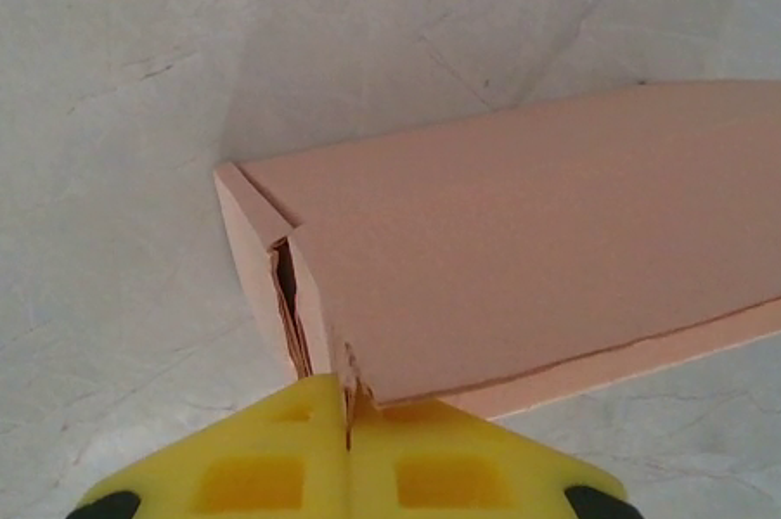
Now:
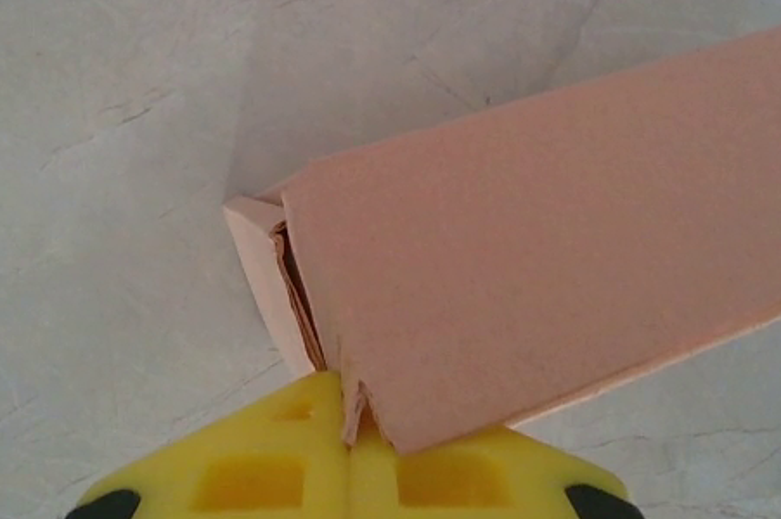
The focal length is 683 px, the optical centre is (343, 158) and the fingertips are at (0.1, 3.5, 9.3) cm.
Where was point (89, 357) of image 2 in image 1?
[100, 288]
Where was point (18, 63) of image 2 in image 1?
[50, 12]
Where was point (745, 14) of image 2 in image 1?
[735, 22]
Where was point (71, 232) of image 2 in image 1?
[91, 175]
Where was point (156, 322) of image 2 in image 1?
[164, 262]
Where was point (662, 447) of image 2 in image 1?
[604, 406]
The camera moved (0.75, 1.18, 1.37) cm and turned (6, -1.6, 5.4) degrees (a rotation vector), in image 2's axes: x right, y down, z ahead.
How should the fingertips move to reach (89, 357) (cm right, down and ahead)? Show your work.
In image 1: (100, 288)
Lens distortion: small
Without the rotation = (100, 288) rotated by (-6, 1.6, -5.4) degrees = (132, 384)
Parallax in x = 132 − 89 = 43 px
Pixels from centre = 132 − 343 = -211 px
Depth = (focal length × move right − pixels from centre × move ahead) ÷ parallax = (683 × 0.75 − (-211) × 1.37) ÷ 43 = (512.25 − (-289.07)) ÷ 43 = 801.32 ÷ 43 = 18.6 cm
Right of the camera = (x − centre x) × depth ÷ focal length = (89 − 343) × 18.6 ÷ 683 = -6.9 cm
Down from the camera = (y − centre y) × depth ÷ focal length = (357 − 158) × 18.6 ÷ 683 = 5.4 cm
Offset = (right, down, depth) − fingertips = (-6.9, 5.4, 18.6) − (0.1, 3.5, 9.3) = (-7.0, 1.9, 9.3) cm
Between the fingers? no
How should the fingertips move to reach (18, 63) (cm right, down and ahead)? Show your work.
In image 1: (50, 12)
Lens distortion: small
Without the rotation = (50, 12) rotated by (-6, 1.6, -5.4) degrees = (68, 113)
Parallax in x = 68 − 18 = 50 px
Pixels from centre = 68 − 343 = -275 px
Depth = (focal length × move right − pixels from centre × move ahead) ÷ parallax = (683 × 0.75 − (-275) × 1.37) ÷ 50 = (512.25 − (-376.75)) ÷ 50 = 889 ÷ 50 = 17.8 cm
Right of the camera = (x − centre x) × depth ÷ focal length = (18 − 343) × 17.8 ÷ 683 = -8.5 cm
Down from the camera = (y − centre y) × depth ÷ focal length = (63 − 158) × 17.8 ÷ 683 = -2.5 cm
Offset = (right, down, depth) − fingertips = (-8.5, -2.5, 17.8) − (0.1, 3.5, 9.3) = (-8.6, -6.0, 8.5) cm
Between the fingers? no
